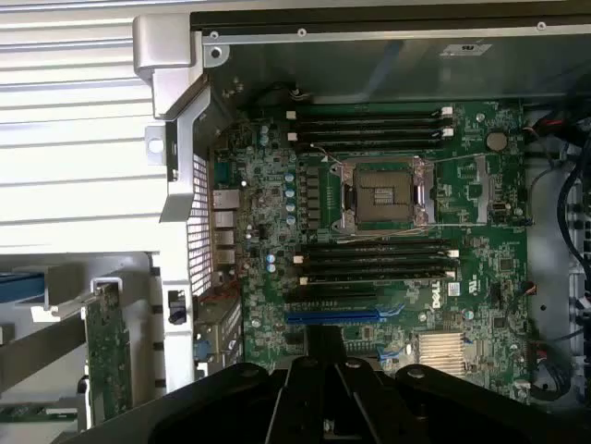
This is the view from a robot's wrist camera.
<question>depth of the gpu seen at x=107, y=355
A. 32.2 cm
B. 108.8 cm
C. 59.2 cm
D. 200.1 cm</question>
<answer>A.</answer>
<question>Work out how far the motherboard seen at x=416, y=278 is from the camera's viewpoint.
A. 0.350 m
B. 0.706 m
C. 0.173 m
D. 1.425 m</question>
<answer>A.</answer>
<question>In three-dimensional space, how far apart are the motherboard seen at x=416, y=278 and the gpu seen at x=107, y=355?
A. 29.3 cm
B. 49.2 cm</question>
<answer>A.</answer>
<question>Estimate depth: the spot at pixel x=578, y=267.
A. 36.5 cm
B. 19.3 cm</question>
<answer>A.</answer>
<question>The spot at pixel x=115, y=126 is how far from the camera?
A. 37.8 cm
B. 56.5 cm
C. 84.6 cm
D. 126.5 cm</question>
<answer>A.</answer>
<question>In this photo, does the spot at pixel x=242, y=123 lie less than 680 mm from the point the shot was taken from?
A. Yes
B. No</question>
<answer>A.</answer>
